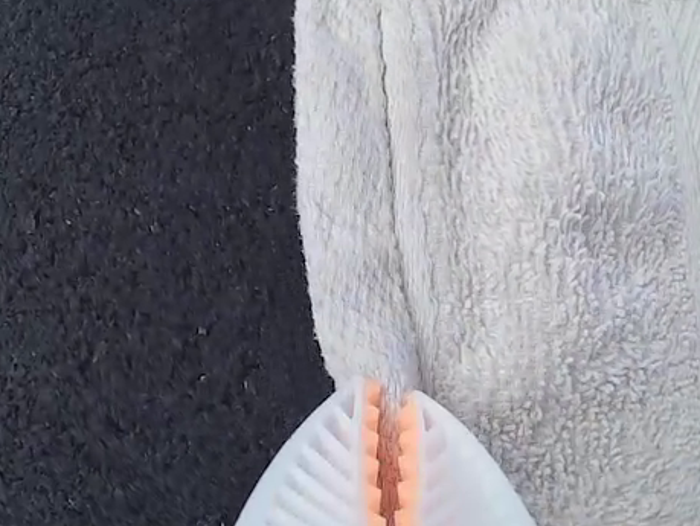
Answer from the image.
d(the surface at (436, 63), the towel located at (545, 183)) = 0.024 m
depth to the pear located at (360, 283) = Pear not found
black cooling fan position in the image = Not found
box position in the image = Not visible
